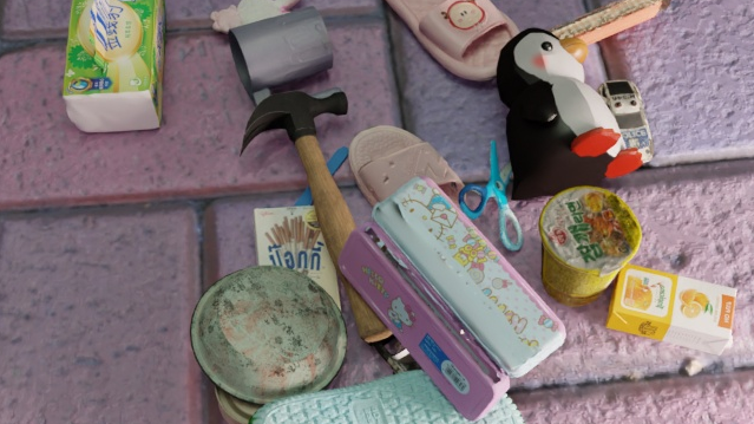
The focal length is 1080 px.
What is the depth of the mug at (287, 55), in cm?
127.5
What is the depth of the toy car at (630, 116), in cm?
123.0
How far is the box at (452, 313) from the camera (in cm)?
102.4
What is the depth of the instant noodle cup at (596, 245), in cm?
110.5
